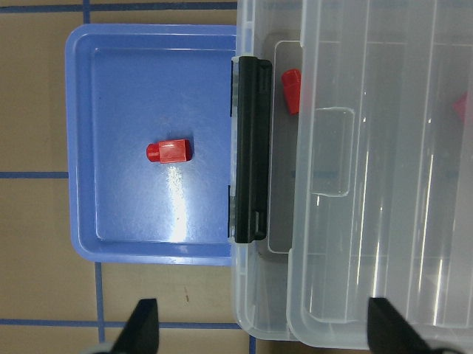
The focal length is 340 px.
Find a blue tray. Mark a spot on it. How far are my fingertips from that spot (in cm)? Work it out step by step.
Where the fingertips would meet: pixel (264, 300), depth: about 16.0 cm
Blue tray: pixel (145, 84), depth: about 49.0 cm
Ahead = object depth - fingertip depth = 49.0 - 16.0 = 33.0 cm
Right of the fingertips: about -14.7 cm
Down from the fingertips: about -19.1 cm
Distance = sqrt(ahead^2 + right^2 + down^2) = sqrt(33.0^2 + (-14.7)^2 + (-19.1)^2) = 40.9 cm
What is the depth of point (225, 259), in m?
0.492
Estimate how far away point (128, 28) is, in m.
0.455
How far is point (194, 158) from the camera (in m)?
0.500
